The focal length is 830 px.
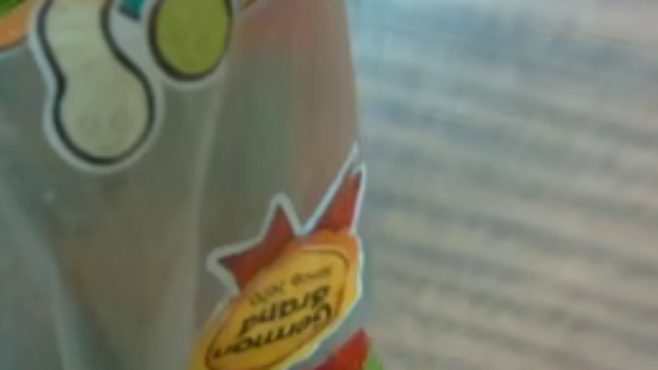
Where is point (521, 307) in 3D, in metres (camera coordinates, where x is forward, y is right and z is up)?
(0.203, 0.042, -0.027)

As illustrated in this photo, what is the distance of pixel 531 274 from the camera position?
20.1cm

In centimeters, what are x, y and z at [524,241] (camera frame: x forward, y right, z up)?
(19.9, 4.1, -1.2)

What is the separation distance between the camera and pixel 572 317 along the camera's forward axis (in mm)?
205

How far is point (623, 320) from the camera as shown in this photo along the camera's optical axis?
0.207 m

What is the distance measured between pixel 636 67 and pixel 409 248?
0.200 feet

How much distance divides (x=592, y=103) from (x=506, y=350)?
59mm

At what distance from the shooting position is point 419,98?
0.188 m

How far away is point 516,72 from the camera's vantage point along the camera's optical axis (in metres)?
0.190

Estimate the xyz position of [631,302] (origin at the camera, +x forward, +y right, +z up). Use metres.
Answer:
(0.207, 0.065, -0.026)

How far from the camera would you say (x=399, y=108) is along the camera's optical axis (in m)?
0.187

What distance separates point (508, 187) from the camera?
19.6 cm

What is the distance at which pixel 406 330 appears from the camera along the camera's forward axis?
0.654 ft

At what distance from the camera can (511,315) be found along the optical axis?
20.3cm
